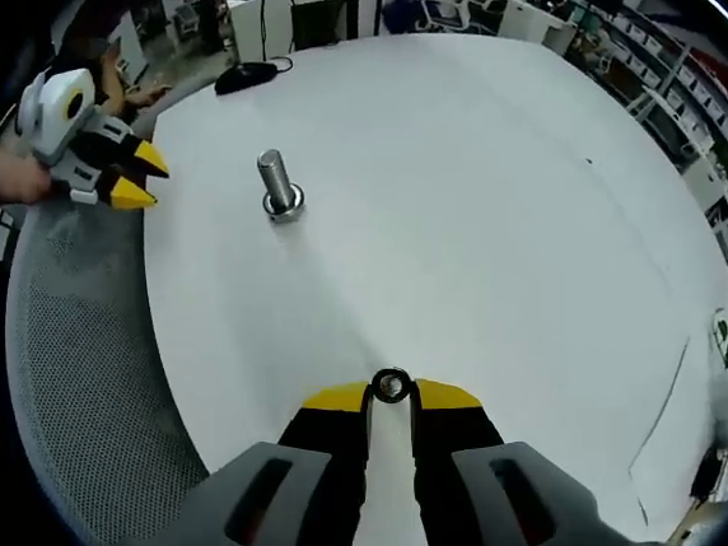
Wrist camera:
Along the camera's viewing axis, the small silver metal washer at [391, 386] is 12.8cm out.
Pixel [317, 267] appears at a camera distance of 21.8cm.
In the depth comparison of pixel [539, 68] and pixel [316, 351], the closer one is pixel [316, 351].
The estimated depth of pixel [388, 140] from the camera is 27.7cm.
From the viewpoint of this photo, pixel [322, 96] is 31.7cm away.
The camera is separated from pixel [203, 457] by 15.5cm.
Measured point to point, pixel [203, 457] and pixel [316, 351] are 14.5cm apart.
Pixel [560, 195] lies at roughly 25.3cm from the camera.
